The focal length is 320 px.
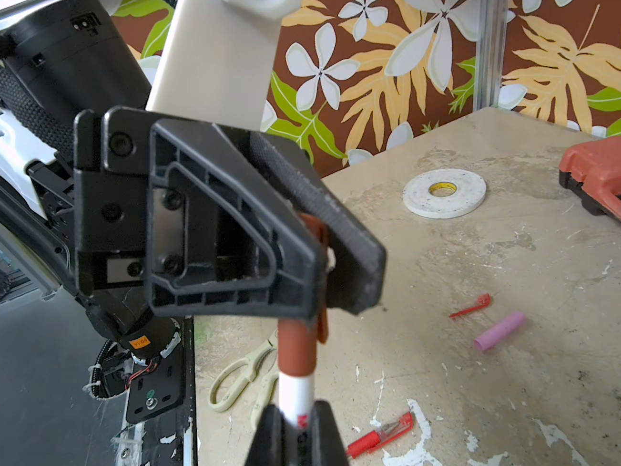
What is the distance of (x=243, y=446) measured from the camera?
323 millimetres

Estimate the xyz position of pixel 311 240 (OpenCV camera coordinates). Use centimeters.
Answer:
(0.0, 0.2, 7.2)

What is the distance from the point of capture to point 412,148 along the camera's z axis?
68.8 cm

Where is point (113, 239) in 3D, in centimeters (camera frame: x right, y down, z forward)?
(-7.3, 0.2, 11.4)

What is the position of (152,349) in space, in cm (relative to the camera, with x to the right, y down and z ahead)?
(-20.9, 14.4, 40.9)

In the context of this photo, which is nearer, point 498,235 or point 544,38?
point 498,235

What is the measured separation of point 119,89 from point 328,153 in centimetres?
58.4

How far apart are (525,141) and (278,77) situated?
18.14 inches

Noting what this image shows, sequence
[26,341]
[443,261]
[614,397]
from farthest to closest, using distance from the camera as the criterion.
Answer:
[26,341], [443,261], [614,397]

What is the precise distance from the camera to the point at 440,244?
46.6 centimetres

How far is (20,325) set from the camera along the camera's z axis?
0.567 metres

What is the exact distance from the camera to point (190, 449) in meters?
0.333

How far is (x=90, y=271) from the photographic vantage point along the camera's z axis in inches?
4.57

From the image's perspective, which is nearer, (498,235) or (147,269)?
(147,269)

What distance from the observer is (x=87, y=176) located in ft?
0.345

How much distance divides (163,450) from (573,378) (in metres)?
0.411

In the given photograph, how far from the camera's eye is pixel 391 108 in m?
0.726

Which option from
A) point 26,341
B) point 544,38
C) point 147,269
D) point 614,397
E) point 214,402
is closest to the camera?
point 147,269

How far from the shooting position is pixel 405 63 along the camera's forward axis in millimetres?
686

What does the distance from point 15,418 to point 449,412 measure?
0.553 meters

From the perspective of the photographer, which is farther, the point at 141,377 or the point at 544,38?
the point at 544,38

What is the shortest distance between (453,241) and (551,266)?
11.0cm

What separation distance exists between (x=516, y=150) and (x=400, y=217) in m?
0.249
